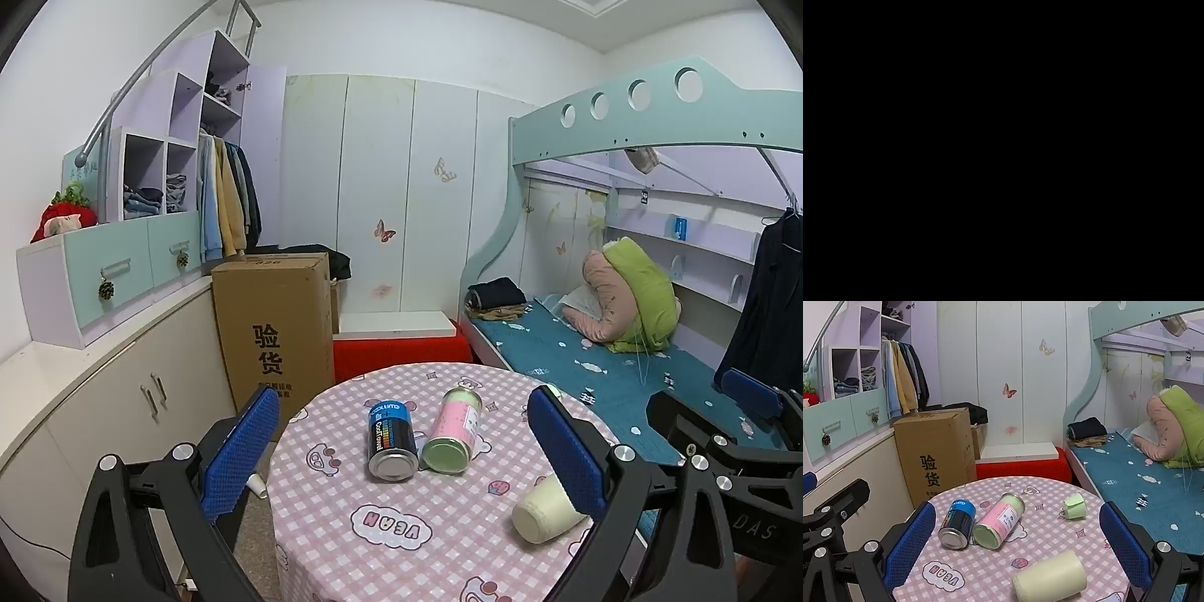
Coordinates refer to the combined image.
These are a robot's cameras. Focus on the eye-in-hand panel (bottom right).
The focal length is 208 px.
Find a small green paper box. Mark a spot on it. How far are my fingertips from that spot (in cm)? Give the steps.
Where the fingertips would meet: pixel (1019, 502), depth ≈ 12.9 cm
Small green paper box: pixel (1073, 505), depth ≈ 46.3 cm
Ahead = object depth − fingertip depth = 46.3 − 12.9 = 33.4 cm
Right of the fingertips ≈ 13.0 cm
Down from the fingertips ≈ 10.8 cm
Total distance = √(ahead² + right² + down²) = √(33.4² + 13.0² + 10.8²) = 37.4 cm
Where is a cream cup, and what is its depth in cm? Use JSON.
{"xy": [1049, 579], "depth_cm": 25.9}
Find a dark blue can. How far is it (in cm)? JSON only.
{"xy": [958, 523], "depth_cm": 40.3}
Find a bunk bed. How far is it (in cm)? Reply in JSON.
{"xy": [1168, 489], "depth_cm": 97.8}
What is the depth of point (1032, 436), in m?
1.98
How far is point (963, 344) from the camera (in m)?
1.66
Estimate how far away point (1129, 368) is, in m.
1.73
